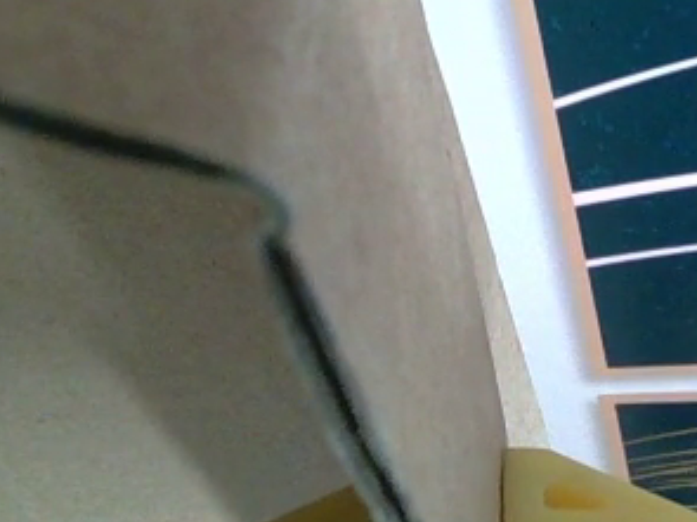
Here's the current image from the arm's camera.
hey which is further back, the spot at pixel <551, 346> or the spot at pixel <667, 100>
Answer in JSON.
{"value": "spot at pixel <551, 346>"}

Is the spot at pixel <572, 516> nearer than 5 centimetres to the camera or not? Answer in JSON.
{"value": false}

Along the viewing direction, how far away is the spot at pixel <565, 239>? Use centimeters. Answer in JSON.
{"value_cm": 56.2}

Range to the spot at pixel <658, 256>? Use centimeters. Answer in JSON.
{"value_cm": 55.7}

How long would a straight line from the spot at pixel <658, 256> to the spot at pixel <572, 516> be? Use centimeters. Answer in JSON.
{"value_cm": 51.0}

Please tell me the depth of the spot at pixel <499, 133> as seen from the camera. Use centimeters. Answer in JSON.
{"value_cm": 51.0}

